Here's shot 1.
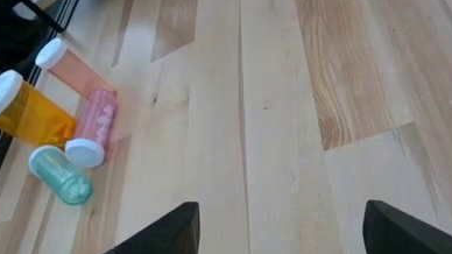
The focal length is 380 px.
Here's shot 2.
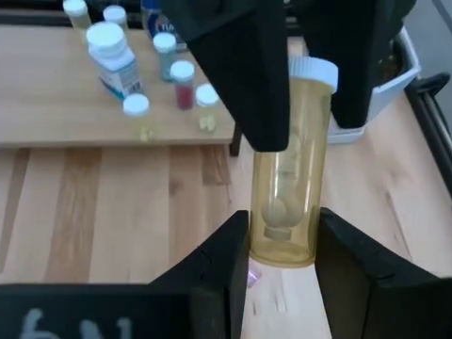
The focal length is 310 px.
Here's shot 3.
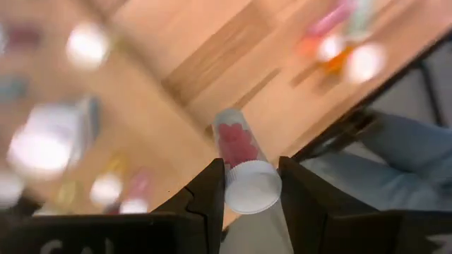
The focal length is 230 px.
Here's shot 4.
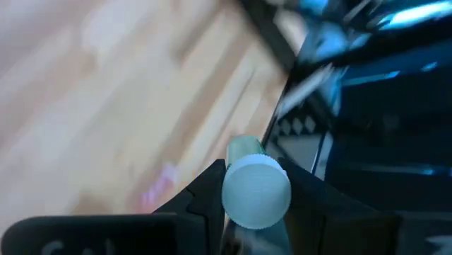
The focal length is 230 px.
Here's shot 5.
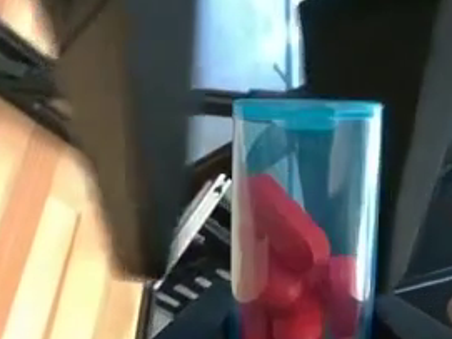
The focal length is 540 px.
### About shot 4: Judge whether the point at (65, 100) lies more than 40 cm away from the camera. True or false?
False

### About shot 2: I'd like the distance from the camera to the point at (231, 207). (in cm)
Its depth is about 39.6 cm.

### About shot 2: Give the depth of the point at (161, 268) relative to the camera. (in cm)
The point at (161, 268) sits about 35.8 cm away.

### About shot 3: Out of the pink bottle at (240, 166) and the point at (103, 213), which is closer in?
Closer: the pink bottle at (240, 166)

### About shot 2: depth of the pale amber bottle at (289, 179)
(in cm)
Roughly 9.2 cm.

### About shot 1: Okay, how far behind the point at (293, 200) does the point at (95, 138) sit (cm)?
The point at (95, 138) sits 11.1 cm further back.

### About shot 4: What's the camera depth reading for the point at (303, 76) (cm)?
The depth is 55.3 cm.

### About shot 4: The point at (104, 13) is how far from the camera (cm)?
Approximately 30.9 cm.

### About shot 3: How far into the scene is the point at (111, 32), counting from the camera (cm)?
It's roughly 26.2 cm from the lens.

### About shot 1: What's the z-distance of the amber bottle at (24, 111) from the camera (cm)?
It's 29.3 cm away.

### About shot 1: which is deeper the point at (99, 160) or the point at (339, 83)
That would be the point at (99, 160).

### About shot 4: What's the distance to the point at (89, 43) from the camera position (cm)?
Maybe 29.2 cm.

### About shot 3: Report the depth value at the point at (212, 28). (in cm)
28.5 cm, roughly.

